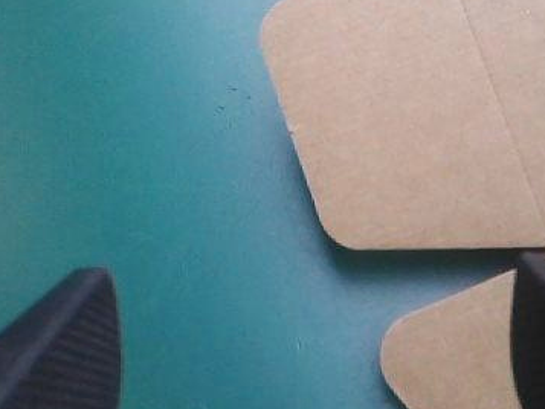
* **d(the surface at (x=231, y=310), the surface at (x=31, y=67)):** 8 inches
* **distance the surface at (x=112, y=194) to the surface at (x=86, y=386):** 13 inches
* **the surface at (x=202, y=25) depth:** 18 inches
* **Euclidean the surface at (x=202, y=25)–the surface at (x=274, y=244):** 6 inches
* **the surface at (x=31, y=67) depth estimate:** 18 inches
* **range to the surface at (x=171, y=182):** 17 inches
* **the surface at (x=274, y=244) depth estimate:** 16 inches
